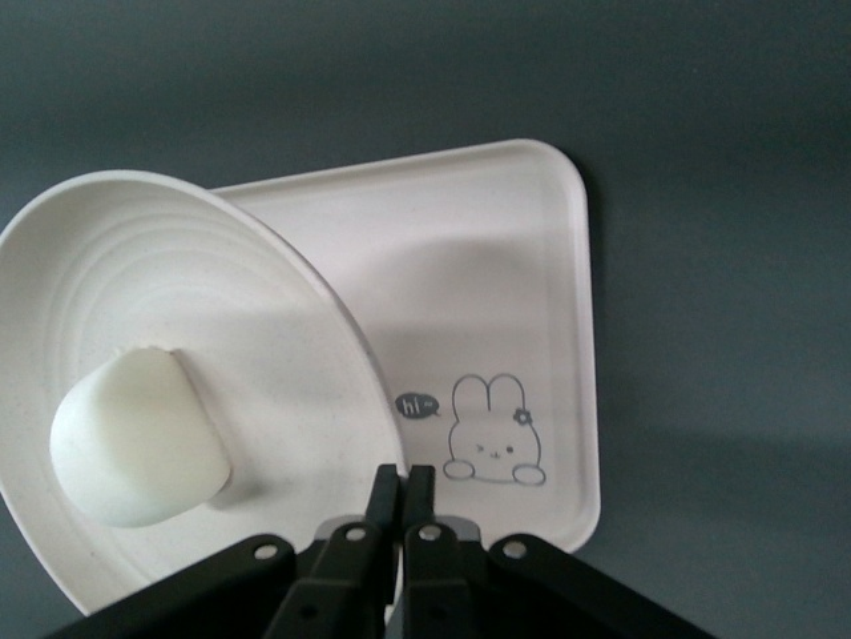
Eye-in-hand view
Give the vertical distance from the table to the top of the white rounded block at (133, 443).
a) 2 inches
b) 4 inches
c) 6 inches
c)
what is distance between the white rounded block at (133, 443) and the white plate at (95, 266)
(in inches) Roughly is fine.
3 inches
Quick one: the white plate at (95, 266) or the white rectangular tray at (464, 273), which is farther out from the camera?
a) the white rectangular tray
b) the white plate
a)
